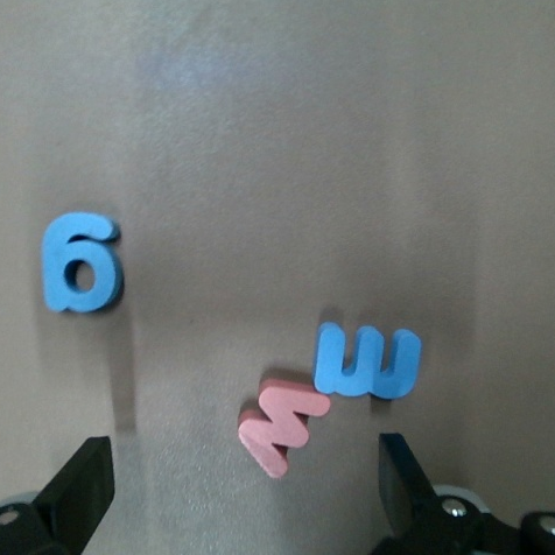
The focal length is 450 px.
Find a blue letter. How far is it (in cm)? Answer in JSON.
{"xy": [72, 237], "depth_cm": 14.7}
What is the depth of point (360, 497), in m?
0.173
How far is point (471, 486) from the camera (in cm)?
17.6
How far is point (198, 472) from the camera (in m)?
0.168
